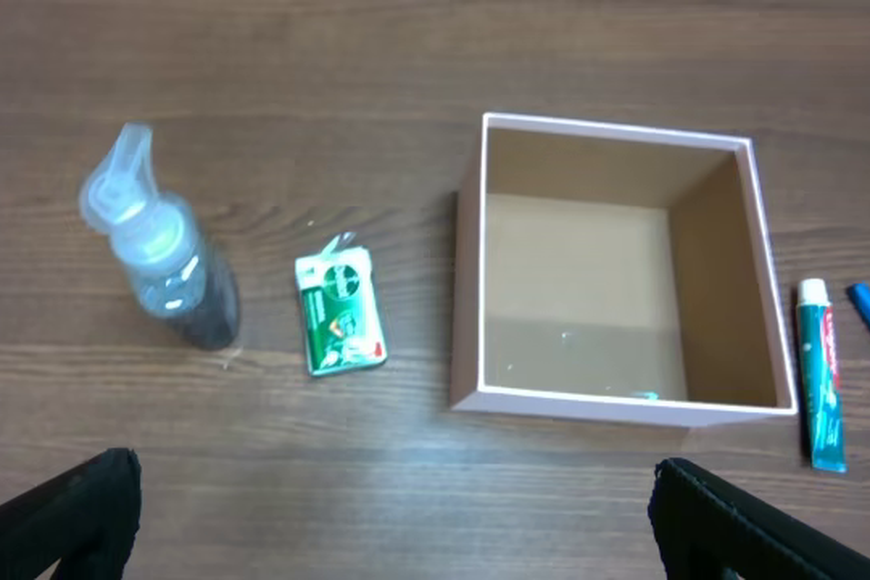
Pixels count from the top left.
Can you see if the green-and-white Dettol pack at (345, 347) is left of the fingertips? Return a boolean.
true
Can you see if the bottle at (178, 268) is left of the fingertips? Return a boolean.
true
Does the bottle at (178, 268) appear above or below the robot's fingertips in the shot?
above
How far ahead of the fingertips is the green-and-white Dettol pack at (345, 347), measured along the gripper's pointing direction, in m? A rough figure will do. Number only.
0.25
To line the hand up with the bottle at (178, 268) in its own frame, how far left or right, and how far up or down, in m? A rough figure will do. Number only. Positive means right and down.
[-0.12, 0.04]
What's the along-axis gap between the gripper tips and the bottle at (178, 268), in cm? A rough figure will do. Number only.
20
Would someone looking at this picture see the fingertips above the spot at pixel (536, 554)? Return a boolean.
true
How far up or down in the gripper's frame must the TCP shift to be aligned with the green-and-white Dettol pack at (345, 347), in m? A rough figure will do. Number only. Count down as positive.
0.13
